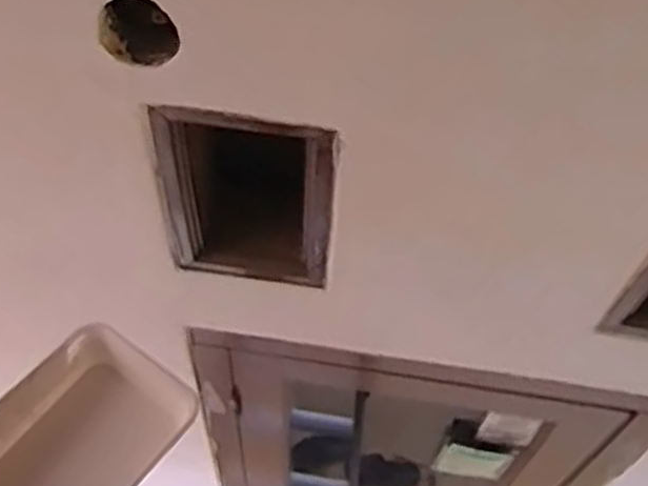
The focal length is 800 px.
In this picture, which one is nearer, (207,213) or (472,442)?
(207,213)

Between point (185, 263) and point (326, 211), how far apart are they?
176 millimetres

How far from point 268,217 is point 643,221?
1.224 ft

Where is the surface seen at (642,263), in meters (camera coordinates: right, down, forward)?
(0.283, 0.018, 0.715)

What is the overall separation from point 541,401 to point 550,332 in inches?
7.38

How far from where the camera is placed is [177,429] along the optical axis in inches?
21.54

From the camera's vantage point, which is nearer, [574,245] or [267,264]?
[574,245]

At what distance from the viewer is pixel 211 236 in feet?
2.892

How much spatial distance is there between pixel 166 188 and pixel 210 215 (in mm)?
155

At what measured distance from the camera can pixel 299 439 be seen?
108.64 inches

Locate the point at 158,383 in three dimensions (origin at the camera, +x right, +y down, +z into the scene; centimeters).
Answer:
(-12.0, 10.2, 57.6)

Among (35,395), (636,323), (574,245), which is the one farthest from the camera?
(636,323)

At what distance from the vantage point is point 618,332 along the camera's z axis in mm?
803

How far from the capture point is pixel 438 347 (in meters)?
0.900

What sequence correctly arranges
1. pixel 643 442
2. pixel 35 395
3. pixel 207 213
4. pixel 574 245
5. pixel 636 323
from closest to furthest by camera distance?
pixel 35 395 → pixel 574 245 → pixel 636 323 → pixel 207 213 → pixel 643 442

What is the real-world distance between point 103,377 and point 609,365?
54.6cm

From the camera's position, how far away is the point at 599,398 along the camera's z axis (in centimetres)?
94.7

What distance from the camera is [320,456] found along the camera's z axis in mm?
2717

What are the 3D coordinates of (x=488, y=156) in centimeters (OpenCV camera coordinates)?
(12.9, -6.8, 62.9)

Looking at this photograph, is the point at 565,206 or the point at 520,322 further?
the point at 520,322

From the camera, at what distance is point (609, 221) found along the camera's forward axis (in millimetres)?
670

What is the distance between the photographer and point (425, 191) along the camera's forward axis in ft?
2.217

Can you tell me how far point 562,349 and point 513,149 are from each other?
325mm
